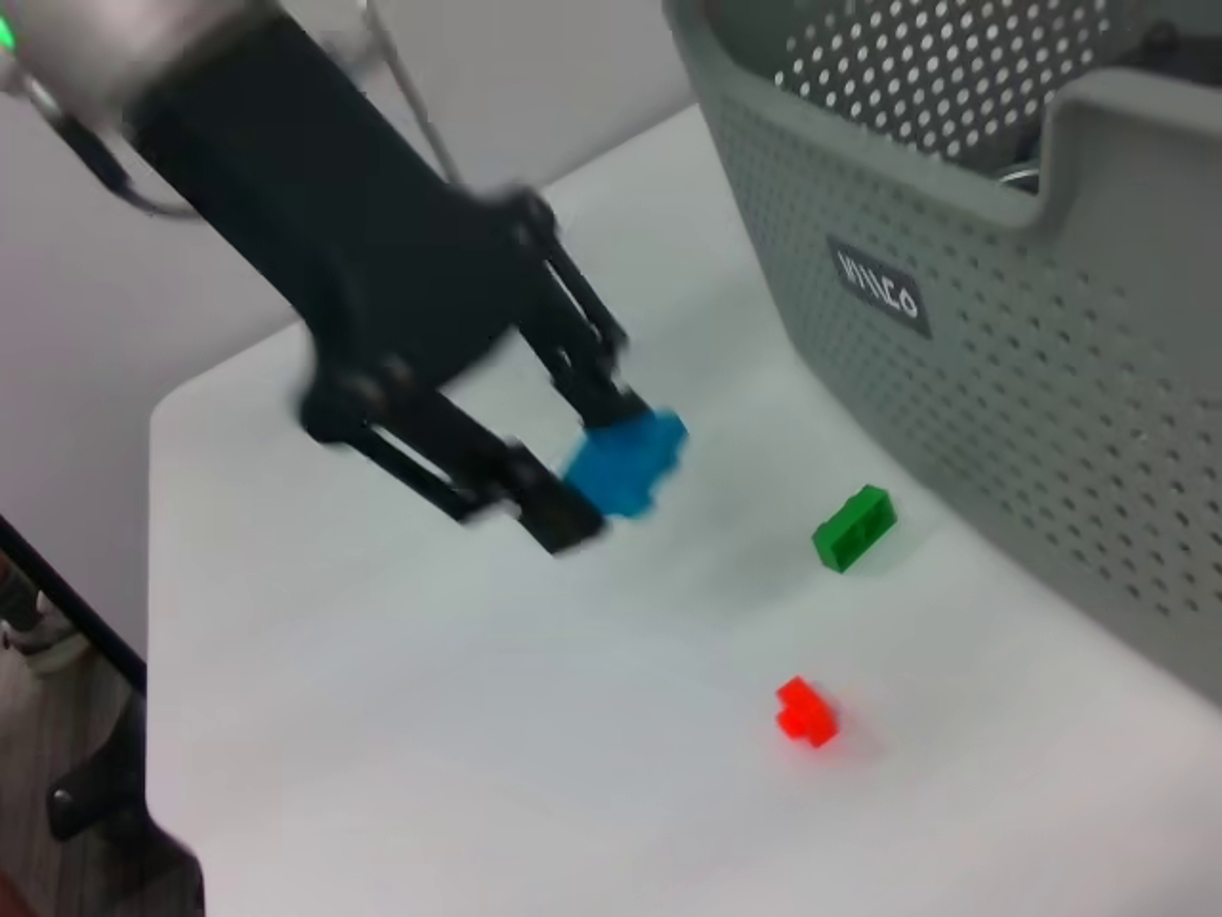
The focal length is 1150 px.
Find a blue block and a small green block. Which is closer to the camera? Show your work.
Blue block: pixel (621, 463), depth ≈ 37.0 cm
Small green block: pixel (850, 533), depth ≈ 41.6 cm
Comparison: 37.0 < 41.6
Closer to the camera: blue block
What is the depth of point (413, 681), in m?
0.47
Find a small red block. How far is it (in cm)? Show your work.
Pixel: (808, 717)
Endpoints: (779, 691), (829, 741)
Apparent span = √((829 − 779)² + (741 − 691)²) = 71 px
Real span ≈ 2.1 cm
Depth = focal length × real span / apparent span = 1150 × 2.1 / 71 = 34.0 cm
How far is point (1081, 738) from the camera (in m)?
0.33
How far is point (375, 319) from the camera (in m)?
0.30
